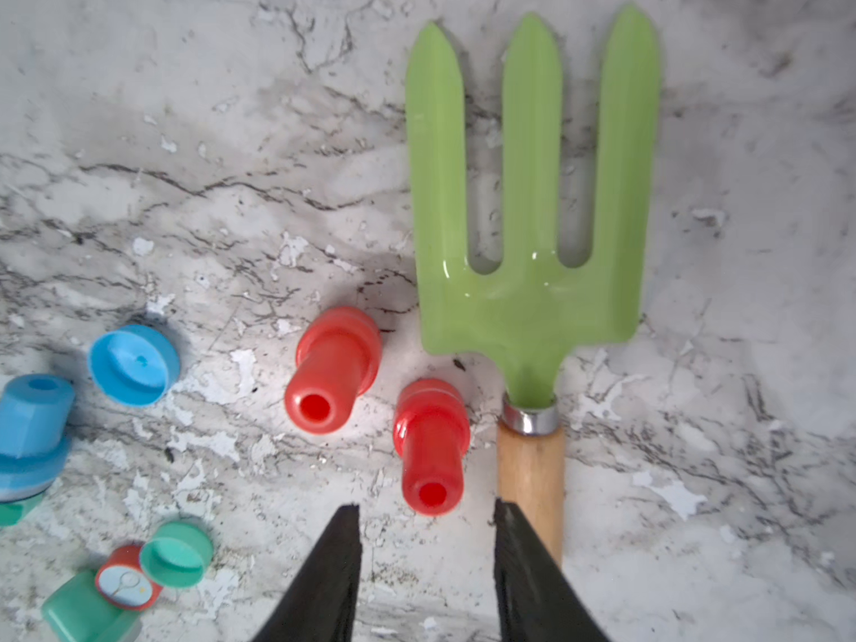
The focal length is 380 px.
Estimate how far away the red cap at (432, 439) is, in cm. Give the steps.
True span: about 4.0 cm
Edges: (432, 379), (432, 515)
Apparent span = 515 - 379 = 136 px
Depth = focal length * true span / apparent span = 380 * 4.0 / 136 = 11.2 cm
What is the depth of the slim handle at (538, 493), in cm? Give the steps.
True span: about 2.1 cm
Edges: (499, 493), (563, 494)
Apparent span = sqrt((563 - 499)^2 + (494 - 493)^2) = 64 px
Depth = focal length * true span / apparent span = 380 * 2.1 / 64 = 12.5 cm
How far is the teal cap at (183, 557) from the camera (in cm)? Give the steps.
True span: about 2.6 cm
Edges: (149, 541), (206, 569)
Apparent span = sqrt((206 - 149)^2 + (569 - 541)^2) = 64 px
Depth = focal length * true span / apparent span = 380 * 2.6 / 64 = 15.4 cm
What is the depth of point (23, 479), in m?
0.13
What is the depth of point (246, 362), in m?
0.14
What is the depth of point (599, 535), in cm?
15.9
